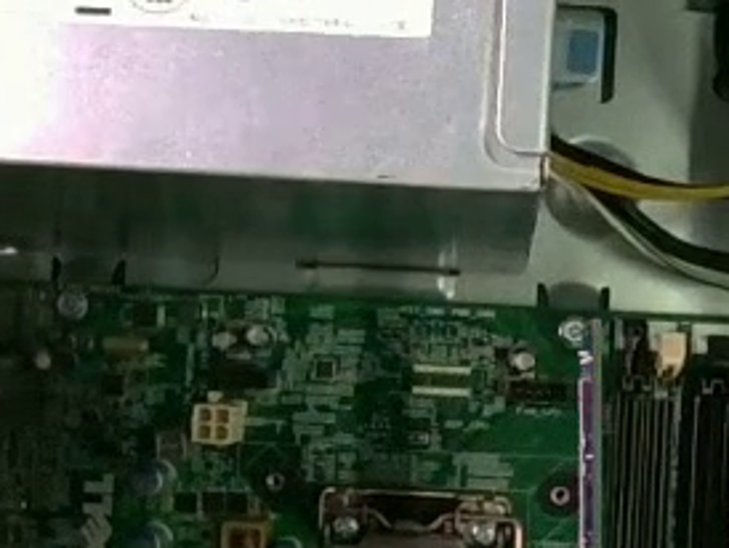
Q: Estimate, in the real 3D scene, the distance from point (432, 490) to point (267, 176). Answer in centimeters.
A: Approximately 15.1 centimeters
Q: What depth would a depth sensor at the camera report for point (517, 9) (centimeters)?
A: Approximately 13.9 centimeters
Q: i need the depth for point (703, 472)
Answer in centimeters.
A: Approximately 26.0 centimeters
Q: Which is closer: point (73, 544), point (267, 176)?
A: Point (267, 176)
